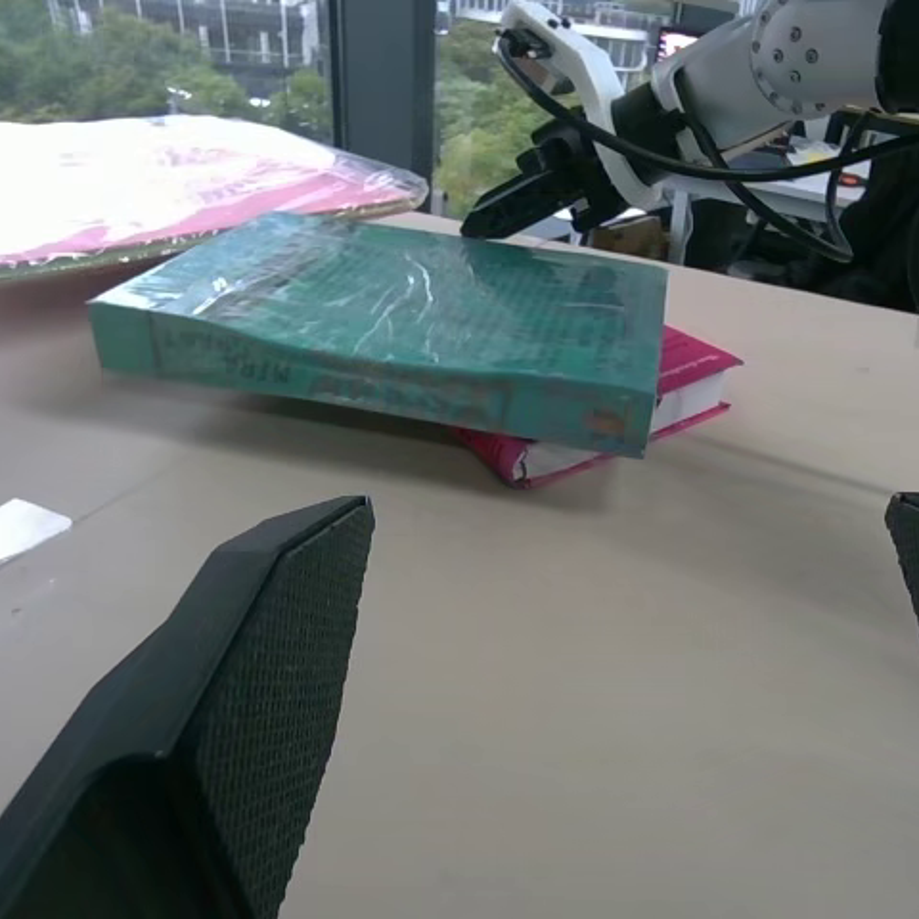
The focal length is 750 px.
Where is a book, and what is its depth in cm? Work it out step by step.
Pixel: (433, 326)
Edge pixels: (135, 279), (657, 363)
Size in pixels = √((657 − 135)² + (363 − 279)²) = 529 px
Real size ≈ 24.7 cm
Distance from the camera = focal length × real size / size in pixels = 750 × 24.7 / 529 = 35.0 cm
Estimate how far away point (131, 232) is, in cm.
45.0
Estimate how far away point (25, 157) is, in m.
0.51
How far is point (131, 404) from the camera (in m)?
0.35
